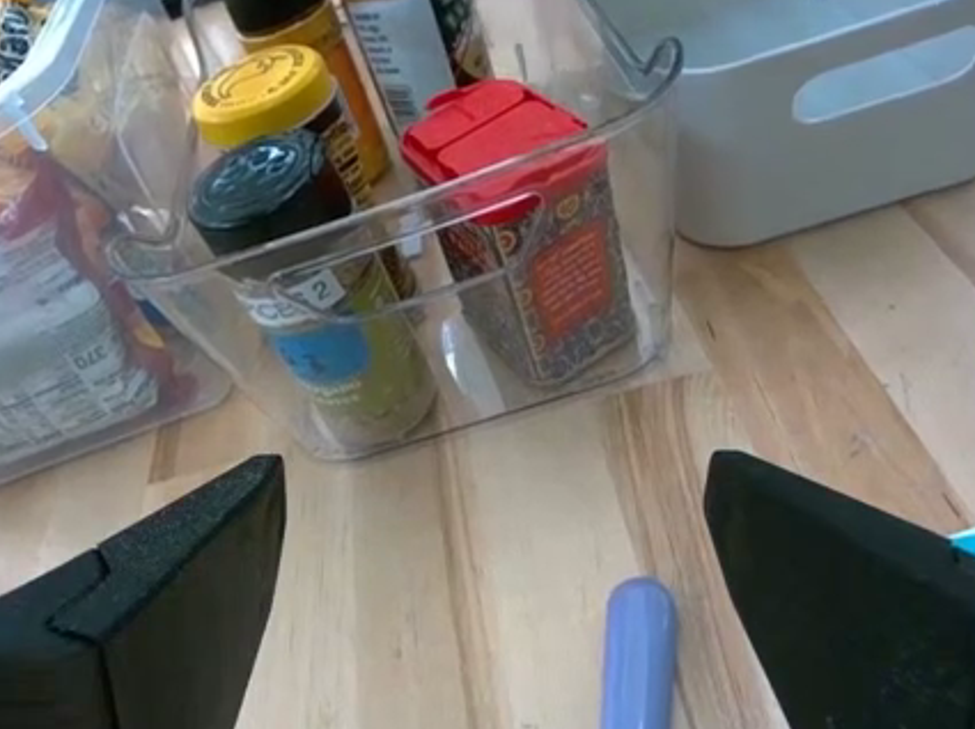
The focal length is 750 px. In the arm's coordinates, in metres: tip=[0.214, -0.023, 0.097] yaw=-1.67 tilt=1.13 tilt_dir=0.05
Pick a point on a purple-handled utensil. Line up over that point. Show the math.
Purple-handled utensil: pixel (638, 663)
Spot straight below the gripper: (600, 715)
Offset right in the image ≈ 0.012 m
Offset up in the image ≈ 0.010 m
Image right, in the arm's axes = (cos(yaw), sin(yaw)) = (cos(-1.67), sin(-1.67)) = (-0.099, -0.995)
Image up, in the arm's axes = (-sin(yaw), cos(yaw)) = (0.995, -0.099)
Move = offset right × image right + offset up × image up = 0.012 × (-0.099, -0.995) + 0.010 × (0.995, -0.099) = (0.009, -0.013) m
Target = tip + move = (0.214, -0.023) + (0.009, -0.013) = (0.223, -0.036) m
Distance to move = √(0.009² + (-0.013)²) = 0.016 m
Lined up to begin with (within 0.02 m)? 0.016 < 0.02, so yes
